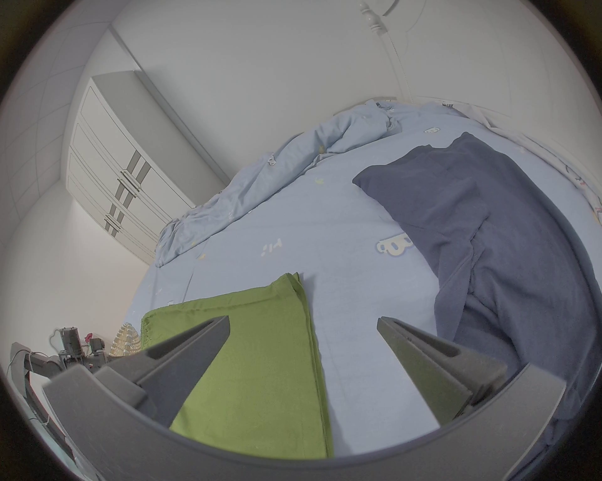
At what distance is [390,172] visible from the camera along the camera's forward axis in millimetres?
245

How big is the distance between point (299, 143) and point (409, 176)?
40.1 centimetres

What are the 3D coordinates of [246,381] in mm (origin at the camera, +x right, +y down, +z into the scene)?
(-68, 179, 160)

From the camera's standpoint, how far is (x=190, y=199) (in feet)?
3.551

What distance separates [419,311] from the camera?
135 millimetres

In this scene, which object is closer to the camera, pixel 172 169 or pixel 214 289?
pixel 214 289

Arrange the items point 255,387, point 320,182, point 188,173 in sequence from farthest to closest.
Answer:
point 188,173 > point 320,182 > point 255,387

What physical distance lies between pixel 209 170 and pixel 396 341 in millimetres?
1753

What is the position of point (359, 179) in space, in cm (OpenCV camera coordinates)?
(11.4, -11.8, 29.0)

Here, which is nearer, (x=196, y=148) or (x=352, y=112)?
(x=352, y=112)

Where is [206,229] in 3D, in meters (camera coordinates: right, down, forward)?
(-0.372, -0.047, 0.592)

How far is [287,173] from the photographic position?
0.493 metres

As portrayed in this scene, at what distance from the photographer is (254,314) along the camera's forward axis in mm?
225

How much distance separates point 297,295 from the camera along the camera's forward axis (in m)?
0.205

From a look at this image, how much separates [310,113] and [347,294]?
1.410m

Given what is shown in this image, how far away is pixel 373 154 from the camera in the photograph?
363 mm

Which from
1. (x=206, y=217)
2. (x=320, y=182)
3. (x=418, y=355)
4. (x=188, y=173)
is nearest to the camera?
(x=418, y=355)

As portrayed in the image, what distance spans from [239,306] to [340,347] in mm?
171

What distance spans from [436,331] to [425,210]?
143 millimetres

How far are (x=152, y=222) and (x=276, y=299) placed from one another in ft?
5.635

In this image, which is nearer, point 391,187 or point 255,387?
point 255,387

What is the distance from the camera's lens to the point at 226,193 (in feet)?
2.108

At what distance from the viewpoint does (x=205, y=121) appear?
1.080m
